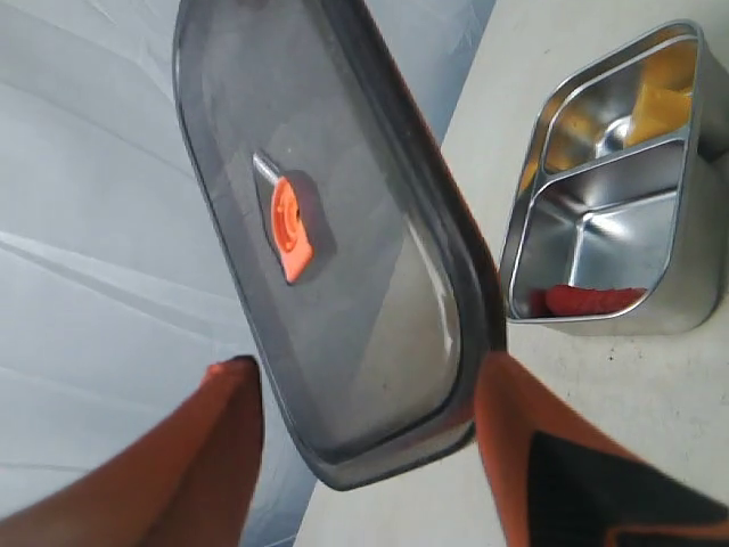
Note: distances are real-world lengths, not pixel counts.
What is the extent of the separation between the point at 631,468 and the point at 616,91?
0.43 meters

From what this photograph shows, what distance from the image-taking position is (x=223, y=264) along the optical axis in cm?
72.5

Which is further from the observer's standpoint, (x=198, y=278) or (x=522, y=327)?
(x=198, y=278)

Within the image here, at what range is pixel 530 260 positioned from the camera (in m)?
0.45

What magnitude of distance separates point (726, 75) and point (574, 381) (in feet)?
0.75

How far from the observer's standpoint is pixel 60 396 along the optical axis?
25.32 inches

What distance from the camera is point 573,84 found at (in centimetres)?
45.8

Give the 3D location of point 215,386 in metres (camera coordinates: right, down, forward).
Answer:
(-0.026, 0.025, 0.100)

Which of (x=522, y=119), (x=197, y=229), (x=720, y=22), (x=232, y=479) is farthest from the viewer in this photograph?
(x=197, y=229)

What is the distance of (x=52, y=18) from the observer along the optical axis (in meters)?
0.65

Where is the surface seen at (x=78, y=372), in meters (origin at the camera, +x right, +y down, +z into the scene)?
(-0.328, 0.143, 0.652)

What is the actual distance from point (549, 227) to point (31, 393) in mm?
578

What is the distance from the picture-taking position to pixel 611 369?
0.39m

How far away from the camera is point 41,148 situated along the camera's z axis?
0.64 metres

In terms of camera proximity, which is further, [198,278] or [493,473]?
[198,278]

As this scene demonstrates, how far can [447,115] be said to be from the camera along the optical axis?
855mm

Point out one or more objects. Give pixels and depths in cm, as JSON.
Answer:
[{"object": "box", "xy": [591, 245], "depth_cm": 45.2}]

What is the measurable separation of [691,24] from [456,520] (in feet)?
1.31
